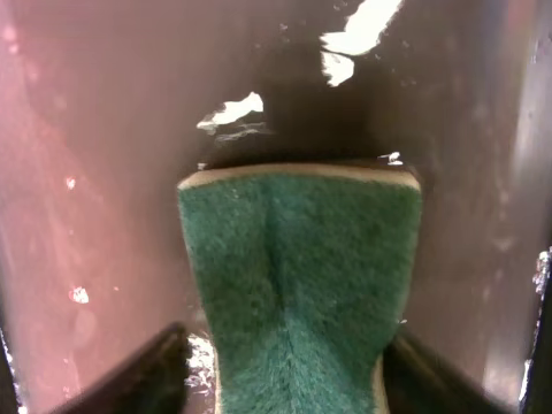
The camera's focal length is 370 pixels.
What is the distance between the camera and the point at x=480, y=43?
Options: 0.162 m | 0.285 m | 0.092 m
0.092 m
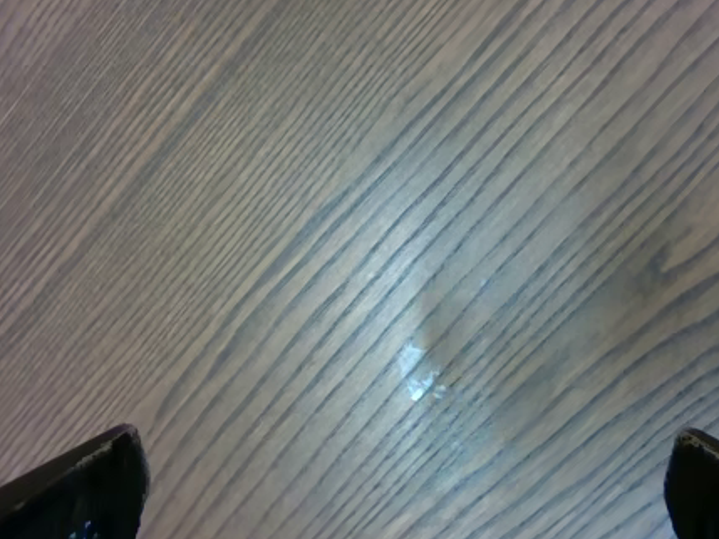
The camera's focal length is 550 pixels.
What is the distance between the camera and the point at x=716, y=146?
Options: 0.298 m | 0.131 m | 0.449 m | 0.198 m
0.198 m
